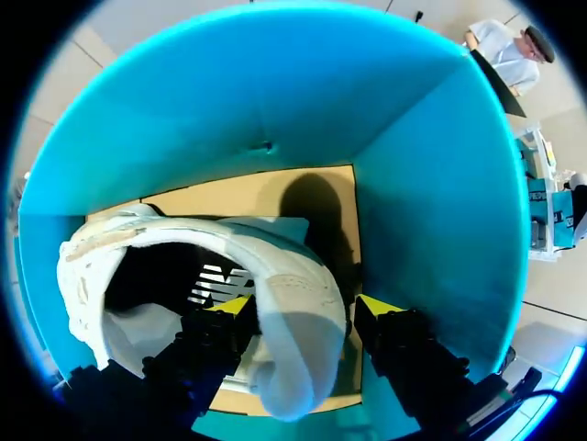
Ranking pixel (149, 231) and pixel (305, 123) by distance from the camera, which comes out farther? Pixel (305, 123)
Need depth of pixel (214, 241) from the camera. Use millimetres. Approximately 65 mm
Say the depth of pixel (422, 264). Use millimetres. Approximately 79 mm
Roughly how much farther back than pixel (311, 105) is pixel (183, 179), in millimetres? Approximately 60 mm
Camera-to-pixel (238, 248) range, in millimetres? Approximately 66 mm
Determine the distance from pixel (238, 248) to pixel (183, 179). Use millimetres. Approximately 105 mm
